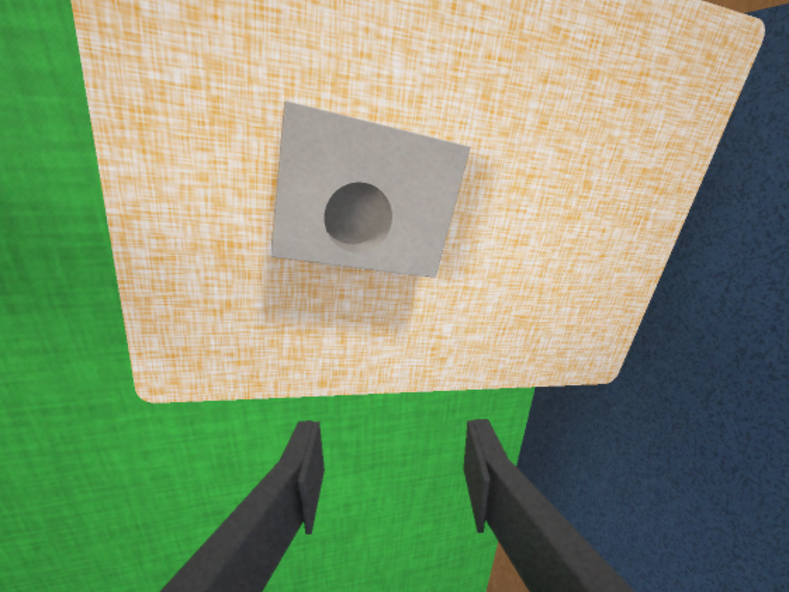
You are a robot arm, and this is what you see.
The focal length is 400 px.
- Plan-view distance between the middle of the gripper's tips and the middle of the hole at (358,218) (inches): 2.3
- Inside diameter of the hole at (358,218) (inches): 1.5
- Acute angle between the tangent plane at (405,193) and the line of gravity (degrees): 90
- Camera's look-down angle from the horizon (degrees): 63
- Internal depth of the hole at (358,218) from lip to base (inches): 0.7
